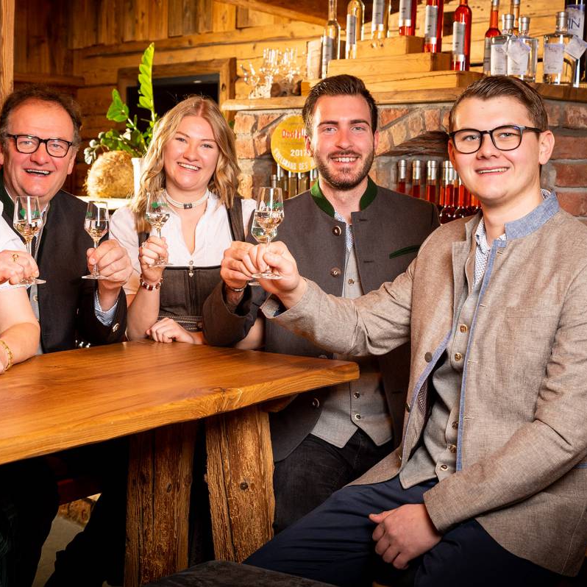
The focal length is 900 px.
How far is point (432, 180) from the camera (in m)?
3.70
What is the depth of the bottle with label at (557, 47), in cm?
341.0
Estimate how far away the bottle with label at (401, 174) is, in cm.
387.5
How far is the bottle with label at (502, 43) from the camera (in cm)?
342.2
